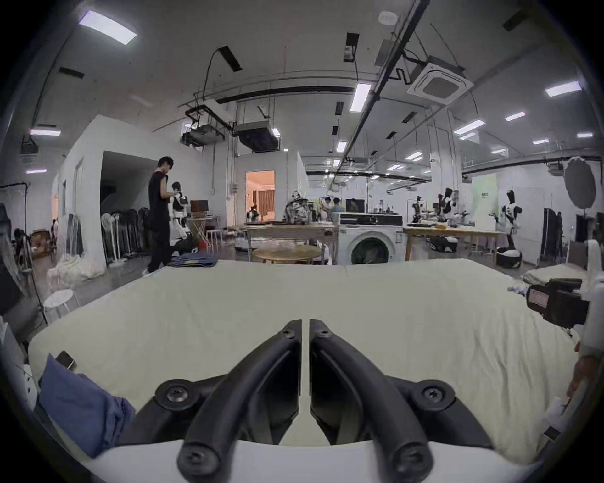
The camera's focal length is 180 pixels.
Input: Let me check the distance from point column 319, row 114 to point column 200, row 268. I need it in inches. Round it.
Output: Straight line: 323 in.
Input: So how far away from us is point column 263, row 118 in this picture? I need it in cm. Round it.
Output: 672 cm, roughly.
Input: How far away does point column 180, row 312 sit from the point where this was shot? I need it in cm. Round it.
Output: Roughly 44 cm from the viewpoint.
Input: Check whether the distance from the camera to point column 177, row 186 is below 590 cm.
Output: yep
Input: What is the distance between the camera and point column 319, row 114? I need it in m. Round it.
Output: Looks like 6.54 m.
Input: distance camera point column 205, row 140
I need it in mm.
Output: I'd say 4761 mm.
